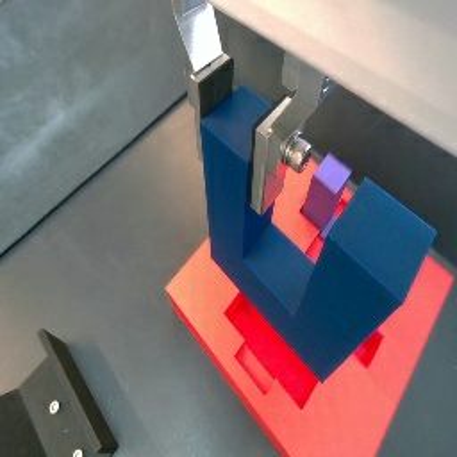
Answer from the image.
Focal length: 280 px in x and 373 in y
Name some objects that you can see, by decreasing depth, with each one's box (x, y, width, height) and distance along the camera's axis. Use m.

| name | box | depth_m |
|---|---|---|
| black metal bracket | [0, 330, 118, 127] | 0.307 |
| purple block | [302, 154, 50, 76] | 0.296 |
| red board | [166, 164, 287, 293] | 0.258 |

